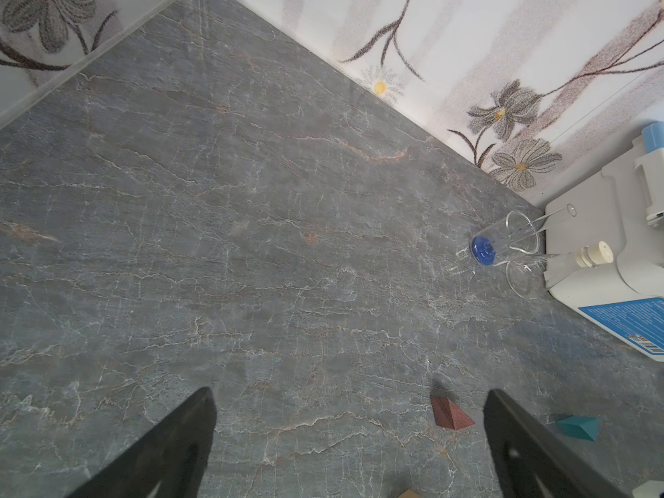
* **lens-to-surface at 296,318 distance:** 28.6 cm
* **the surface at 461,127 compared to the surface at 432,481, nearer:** the surface at 432,481
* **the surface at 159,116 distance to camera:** 31.0 cm
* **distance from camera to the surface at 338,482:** 24.9 cm
